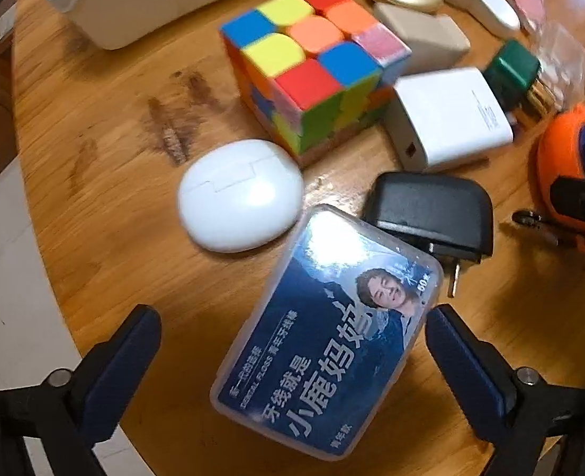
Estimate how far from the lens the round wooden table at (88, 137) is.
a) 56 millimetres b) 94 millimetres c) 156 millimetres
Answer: c
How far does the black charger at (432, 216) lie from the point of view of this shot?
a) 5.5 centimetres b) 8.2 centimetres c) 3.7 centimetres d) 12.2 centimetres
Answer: d
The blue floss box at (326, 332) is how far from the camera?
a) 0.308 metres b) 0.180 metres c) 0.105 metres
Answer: c
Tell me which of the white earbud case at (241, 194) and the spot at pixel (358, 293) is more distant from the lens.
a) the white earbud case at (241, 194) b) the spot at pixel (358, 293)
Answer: a
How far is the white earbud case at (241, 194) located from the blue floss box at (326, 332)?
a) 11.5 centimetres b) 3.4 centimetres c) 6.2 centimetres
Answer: c
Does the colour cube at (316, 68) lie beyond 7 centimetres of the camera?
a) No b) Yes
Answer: b
